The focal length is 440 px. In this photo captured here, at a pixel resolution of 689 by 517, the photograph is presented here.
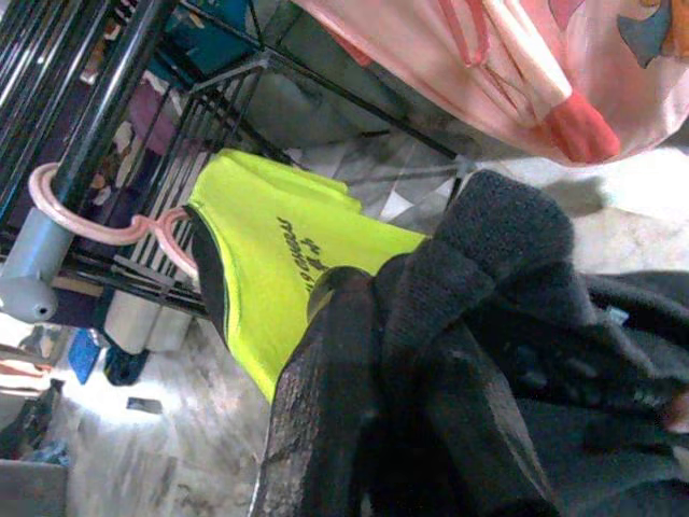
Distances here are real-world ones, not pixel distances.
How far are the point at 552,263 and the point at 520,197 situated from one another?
0.011 meters

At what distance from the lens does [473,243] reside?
65 millimetres

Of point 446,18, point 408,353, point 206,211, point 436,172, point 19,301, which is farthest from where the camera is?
point 436,172

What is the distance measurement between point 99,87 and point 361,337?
9.31 inches

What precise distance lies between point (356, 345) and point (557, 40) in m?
0.541

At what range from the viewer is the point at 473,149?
1.031m

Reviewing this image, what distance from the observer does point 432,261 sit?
6.7cm

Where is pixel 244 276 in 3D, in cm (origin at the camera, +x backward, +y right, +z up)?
(-26.5, -6.1, -1.1)

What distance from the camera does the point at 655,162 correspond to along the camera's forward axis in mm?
772

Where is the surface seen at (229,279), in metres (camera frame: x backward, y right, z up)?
(-0.252, -0.067, -0.012)

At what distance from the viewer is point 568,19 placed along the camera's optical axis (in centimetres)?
46.0

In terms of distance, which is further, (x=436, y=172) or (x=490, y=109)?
(x=436, y=172)

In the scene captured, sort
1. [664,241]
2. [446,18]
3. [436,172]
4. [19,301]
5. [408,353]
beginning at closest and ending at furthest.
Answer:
[408,353]
[19,301]
[446,18]
[664,241]
[436,172]

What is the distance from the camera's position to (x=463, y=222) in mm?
67

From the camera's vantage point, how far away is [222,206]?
0.318 meters

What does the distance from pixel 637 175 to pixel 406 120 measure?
53.0cm

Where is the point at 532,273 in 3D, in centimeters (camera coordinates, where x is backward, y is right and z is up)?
(-6.7, 2.9, -0.2)

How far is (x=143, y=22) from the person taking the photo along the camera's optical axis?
0.237m

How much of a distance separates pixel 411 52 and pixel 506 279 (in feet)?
1.668

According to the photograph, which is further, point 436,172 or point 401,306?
point 436,172

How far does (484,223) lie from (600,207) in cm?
88.2

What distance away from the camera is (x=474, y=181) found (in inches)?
2.77

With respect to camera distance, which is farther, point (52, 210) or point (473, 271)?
point (52, 210)
